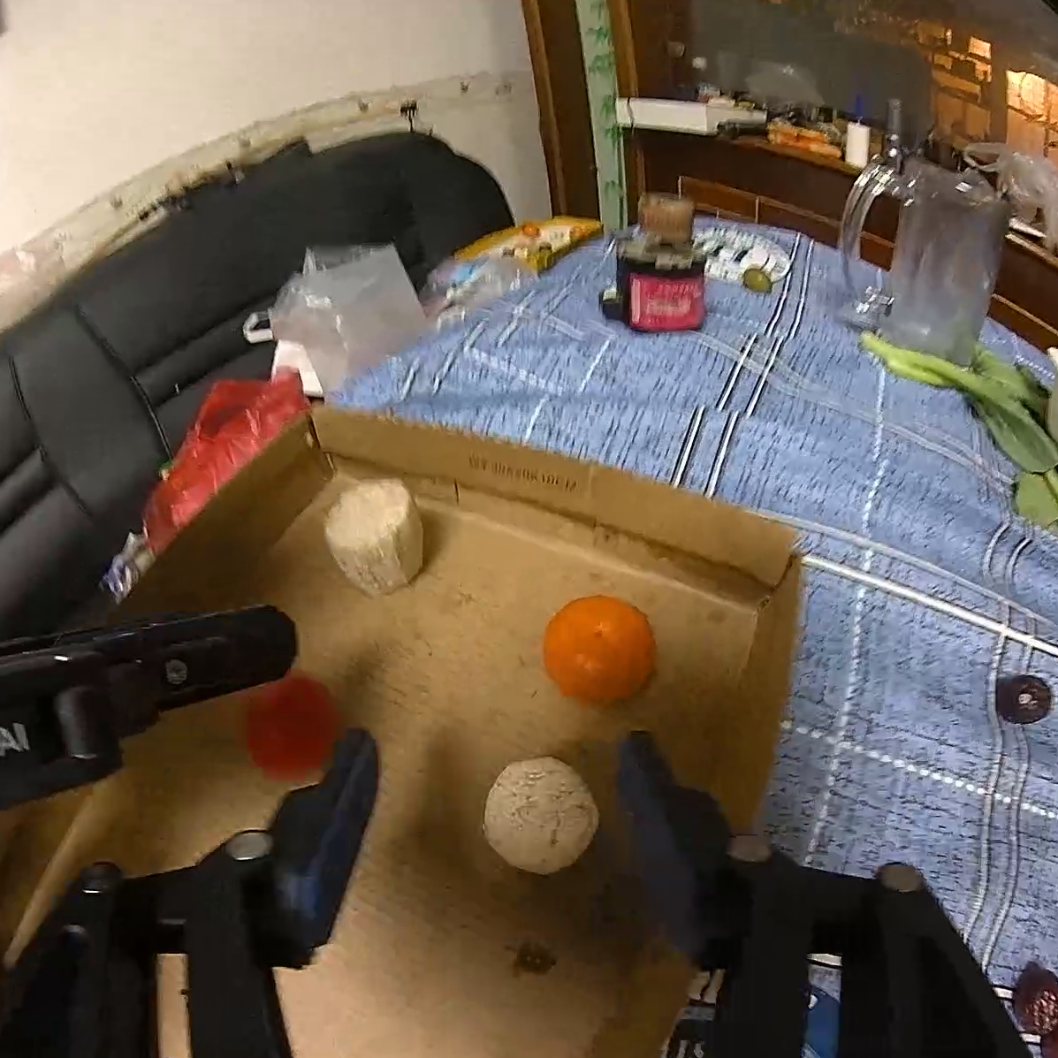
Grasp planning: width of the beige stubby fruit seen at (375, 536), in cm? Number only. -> 3.5
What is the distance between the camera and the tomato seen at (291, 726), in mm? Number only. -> 155
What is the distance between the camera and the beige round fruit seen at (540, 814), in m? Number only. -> 0.115
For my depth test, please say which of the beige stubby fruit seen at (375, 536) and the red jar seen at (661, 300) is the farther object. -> red jar
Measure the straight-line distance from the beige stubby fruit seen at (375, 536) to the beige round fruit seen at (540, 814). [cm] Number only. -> 10.6
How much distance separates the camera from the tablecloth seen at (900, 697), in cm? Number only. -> 14.9
